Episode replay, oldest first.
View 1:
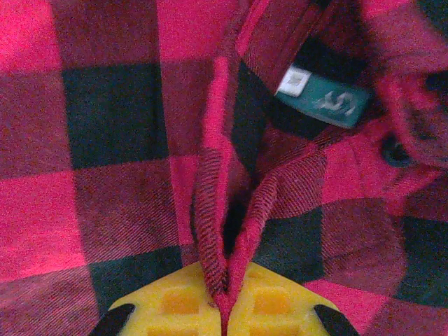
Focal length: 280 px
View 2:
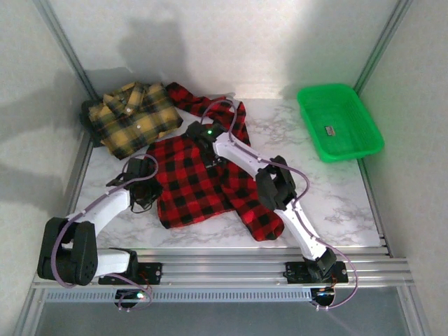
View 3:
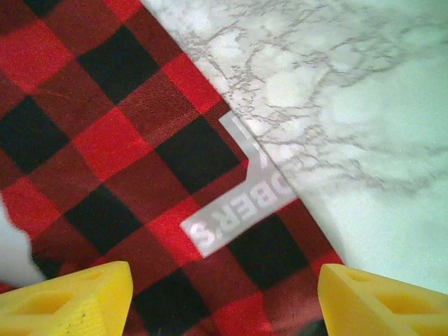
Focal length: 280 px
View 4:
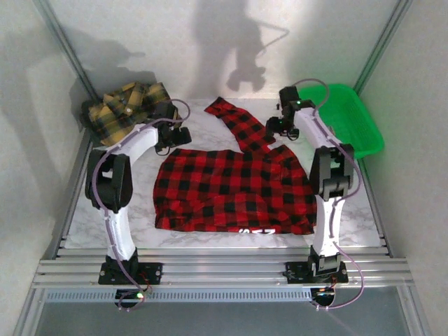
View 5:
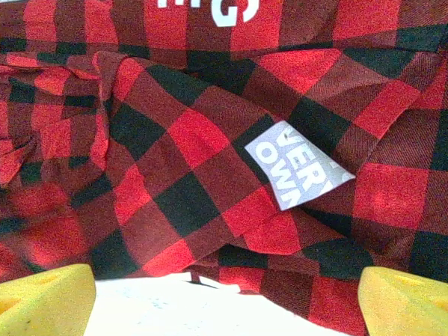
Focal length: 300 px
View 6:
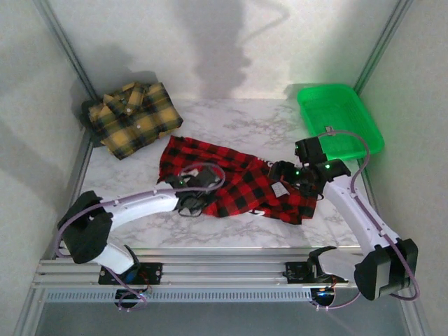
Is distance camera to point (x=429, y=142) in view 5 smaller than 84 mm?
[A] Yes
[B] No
B
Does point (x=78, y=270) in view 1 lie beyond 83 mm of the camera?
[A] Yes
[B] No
A
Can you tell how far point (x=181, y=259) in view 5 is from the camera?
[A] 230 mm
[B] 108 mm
A
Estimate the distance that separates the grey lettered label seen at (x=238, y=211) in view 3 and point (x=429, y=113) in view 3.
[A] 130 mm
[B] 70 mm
A
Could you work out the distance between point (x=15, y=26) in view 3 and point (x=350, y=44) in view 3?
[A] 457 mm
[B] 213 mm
B
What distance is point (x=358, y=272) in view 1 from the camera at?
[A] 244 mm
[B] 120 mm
B
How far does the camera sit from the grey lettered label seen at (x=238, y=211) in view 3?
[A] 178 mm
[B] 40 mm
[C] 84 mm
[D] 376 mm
A
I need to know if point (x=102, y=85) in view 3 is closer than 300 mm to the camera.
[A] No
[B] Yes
B
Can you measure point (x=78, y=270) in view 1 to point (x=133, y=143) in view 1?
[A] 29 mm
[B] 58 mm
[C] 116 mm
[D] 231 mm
B
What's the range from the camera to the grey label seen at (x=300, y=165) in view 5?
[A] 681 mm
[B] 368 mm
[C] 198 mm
C
